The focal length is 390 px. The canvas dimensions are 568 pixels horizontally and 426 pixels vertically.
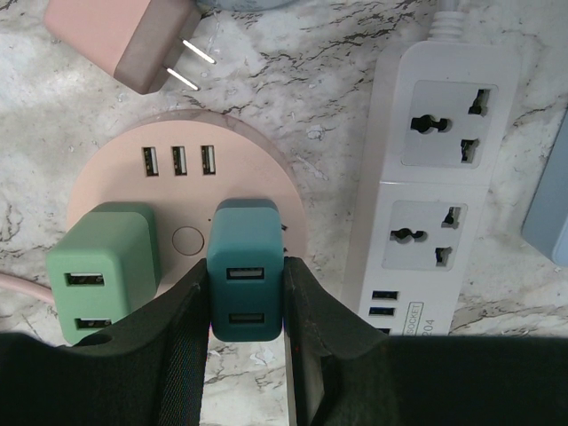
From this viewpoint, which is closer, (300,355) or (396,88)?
(300,355)

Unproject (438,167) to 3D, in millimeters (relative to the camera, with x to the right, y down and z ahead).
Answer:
(65, -19, 164)

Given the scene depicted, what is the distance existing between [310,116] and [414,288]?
0.314 ft

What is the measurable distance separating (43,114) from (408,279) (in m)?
0.188

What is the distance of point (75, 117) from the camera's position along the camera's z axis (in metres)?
0.176

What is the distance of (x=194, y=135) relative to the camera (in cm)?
15.4

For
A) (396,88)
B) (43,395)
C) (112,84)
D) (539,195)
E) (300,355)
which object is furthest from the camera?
(539,195)

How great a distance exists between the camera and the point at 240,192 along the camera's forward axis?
0.538 ft

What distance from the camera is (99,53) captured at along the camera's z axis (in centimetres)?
14.3

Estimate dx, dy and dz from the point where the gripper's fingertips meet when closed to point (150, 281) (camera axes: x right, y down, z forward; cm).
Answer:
(-4.1, 0.8, 0.5)

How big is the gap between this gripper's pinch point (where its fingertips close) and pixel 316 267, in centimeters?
7.2

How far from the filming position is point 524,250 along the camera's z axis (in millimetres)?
217

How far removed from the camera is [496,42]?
17.6 centimetres

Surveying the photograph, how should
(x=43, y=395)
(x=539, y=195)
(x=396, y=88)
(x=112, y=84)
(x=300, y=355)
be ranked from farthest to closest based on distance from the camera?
(x=539, y=195), (x=112, y=84), (x=396, y=88), (x=300, y=355), (x=43, y=395)

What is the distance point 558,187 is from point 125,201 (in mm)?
201

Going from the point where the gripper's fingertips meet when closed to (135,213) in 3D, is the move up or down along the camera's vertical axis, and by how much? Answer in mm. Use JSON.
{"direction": "up", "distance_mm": 20}

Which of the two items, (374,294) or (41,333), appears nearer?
(374,294)

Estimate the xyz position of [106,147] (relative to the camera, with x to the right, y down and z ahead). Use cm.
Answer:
(-7.2, -2.7, 15.4)

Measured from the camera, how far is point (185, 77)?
17.2 centimetres

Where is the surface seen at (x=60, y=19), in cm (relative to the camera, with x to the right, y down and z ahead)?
(-8.3, -7.2, 13.9)

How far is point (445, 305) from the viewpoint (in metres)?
0.190

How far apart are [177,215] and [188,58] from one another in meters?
0.070

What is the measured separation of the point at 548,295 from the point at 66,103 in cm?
28.0

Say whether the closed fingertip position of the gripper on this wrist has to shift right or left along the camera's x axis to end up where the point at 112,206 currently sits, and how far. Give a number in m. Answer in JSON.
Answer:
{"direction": "left", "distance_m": 0.058}

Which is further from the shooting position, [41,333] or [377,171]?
[41,333]

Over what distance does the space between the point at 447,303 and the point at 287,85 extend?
5.11 inches

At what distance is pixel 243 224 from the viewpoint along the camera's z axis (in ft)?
0.453
